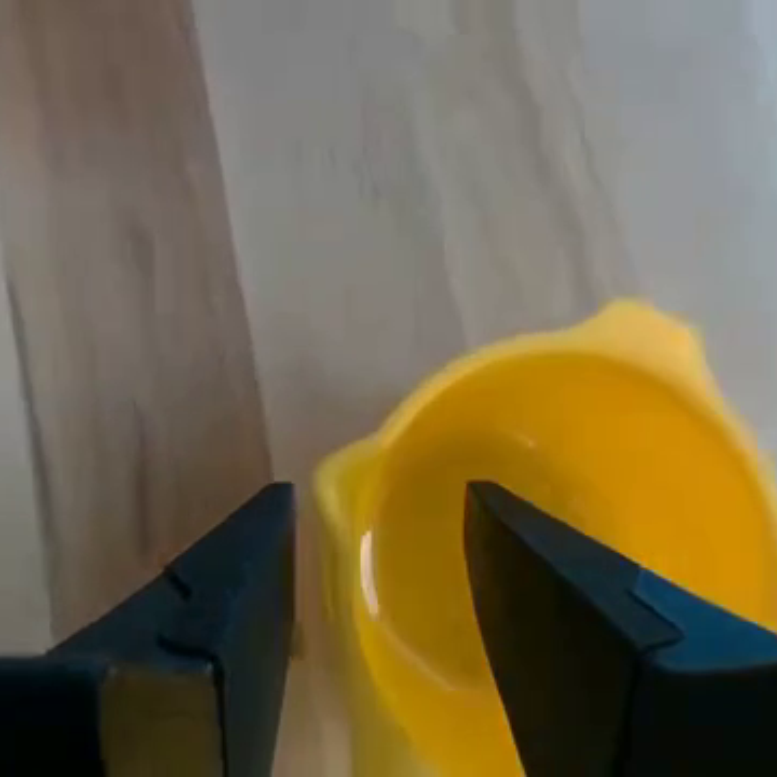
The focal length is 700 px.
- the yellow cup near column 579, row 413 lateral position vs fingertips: 3.4cm right
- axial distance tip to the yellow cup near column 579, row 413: 1.8cm
